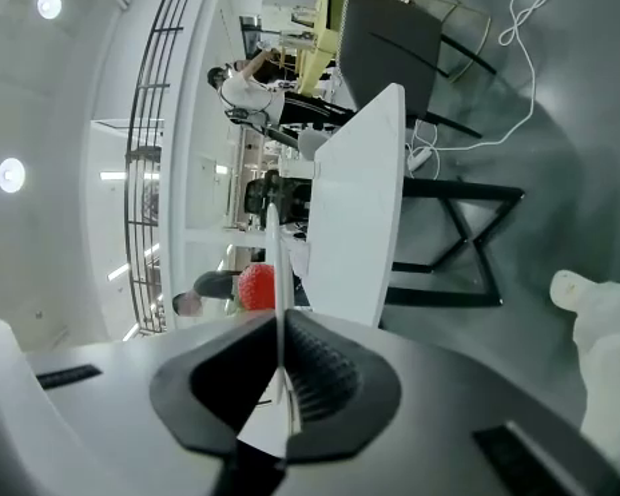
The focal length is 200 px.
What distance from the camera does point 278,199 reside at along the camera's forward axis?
159.8 centimetres

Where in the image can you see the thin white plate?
[273,256]

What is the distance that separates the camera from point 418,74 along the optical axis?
50.2cm

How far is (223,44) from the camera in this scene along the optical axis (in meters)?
2.874

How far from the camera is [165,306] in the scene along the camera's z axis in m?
3.304

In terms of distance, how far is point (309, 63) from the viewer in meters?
1.259

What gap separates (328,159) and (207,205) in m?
4.151

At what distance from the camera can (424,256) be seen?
1232 millimetres

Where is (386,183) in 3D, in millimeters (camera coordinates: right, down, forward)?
(154, -121, 377)

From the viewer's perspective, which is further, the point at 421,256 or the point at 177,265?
the point at 177,265

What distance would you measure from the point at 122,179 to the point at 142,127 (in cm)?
294.8

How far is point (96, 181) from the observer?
321.3cm

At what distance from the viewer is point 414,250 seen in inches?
52.35

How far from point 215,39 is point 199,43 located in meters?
0.640

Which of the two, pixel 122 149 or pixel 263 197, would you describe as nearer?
pixel 263 197

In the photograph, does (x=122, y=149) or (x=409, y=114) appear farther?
(x=122, y=149)

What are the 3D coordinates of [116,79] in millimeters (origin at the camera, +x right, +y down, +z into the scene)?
(-3794, -3212, 2014)

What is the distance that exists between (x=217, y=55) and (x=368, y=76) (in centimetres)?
452.9
